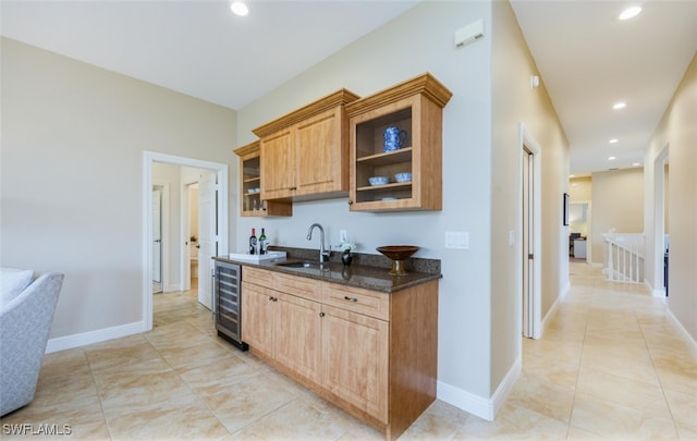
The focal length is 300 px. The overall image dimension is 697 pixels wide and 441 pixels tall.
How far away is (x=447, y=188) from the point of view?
2092mm

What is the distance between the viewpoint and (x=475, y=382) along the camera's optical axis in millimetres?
1947

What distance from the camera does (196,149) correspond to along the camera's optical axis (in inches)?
154

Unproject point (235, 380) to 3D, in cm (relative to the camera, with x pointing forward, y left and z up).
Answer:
(235, 89, -126)

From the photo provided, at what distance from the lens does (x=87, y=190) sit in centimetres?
311

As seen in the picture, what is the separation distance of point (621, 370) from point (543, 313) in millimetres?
1061

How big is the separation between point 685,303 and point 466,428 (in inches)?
131

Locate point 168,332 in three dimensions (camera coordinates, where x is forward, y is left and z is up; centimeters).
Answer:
(338, 204, -127)

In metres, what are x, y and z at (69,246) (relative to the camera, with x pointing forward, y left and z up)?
(2.99, 2.79, -0.26)

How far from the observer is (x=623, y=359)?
2705 millimetres

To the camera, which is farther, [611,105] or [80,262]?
[611,105]

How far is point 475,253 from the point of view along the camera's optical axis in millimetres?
1951

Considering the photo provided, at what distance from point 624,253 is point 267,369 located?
25.6ft

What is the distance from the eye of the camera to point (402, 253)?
202 cm

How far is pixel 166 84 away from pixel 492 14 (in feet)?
11.6

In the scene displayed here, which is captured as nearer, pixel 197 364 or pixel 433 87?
pixel 433 87

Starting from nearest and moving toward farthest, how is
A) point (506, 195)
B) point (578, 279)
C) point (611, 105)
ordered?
point (506, 195) < point (611, 105) < point (578, 279)

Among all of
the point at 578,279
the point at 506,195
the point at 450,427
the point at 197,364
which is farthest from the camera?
the point at 578,279

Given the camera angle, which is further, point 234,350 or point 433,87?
point 234,350

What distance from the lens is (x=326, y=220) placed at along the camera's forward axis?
9.82 feet

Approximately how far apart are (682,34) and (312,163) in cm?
344

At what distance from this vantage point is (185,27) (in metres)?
2.58

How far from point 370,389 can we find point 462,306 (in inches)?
31.4
